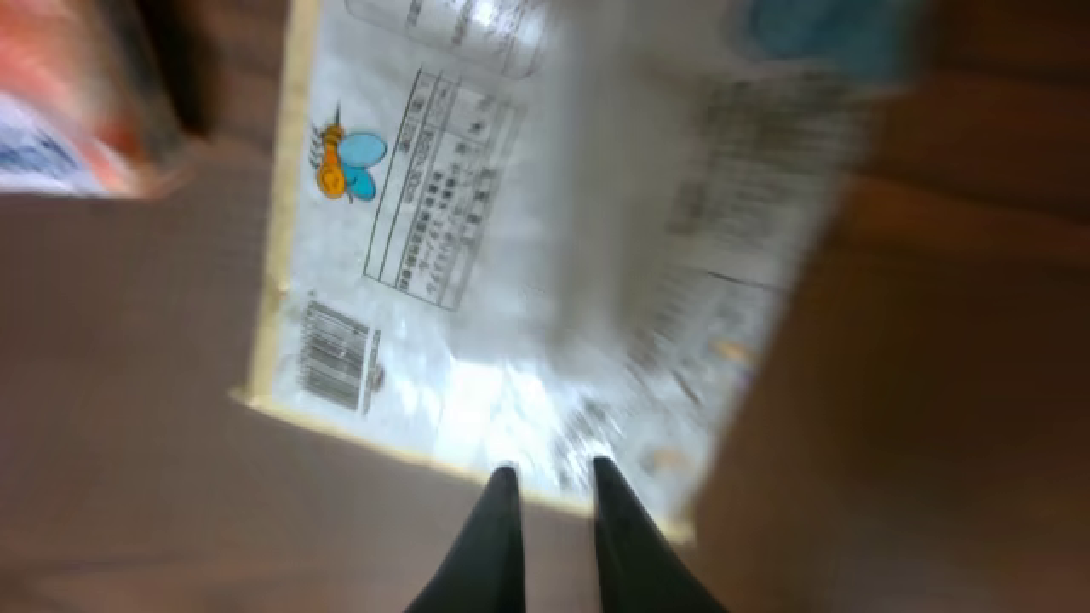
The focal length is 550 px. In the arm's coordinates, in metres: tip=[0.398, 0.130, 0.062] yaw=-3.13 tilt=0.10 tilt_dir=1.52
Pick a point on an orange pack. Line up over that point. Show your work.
Orange pack: pixel (92, 138)
Spot straight below the gripper: (543, 293)
Gap right in the image ≈ -0.087 m
Gap up in the image ≈ 0.051 m
Image right, in the arm's axes = (cos(yaw), sin(yaw)) = (cos(-3.13), sin(-3.13)) = (-1.000, -0.012)
Image up, in the arm's axes = (-sin(yaw), cos(yaw)) = (0.012, -1.000)
Move = gap right × image right + gap up × image up = -0.087 × (-1.000, -0.012) + 0.051 × (0.012, -1.000) = (0.088, -0.050) m
Target = tip + move = (0.398, 0.130) + (0.088, -0.050) = (0.486, 0.080) m
Length of the move = √(0.088² + (-0.050)²) = 0.101 m
Lined up to begin with (within 0.02 m)? 0.101 ≥ 0.02, so no
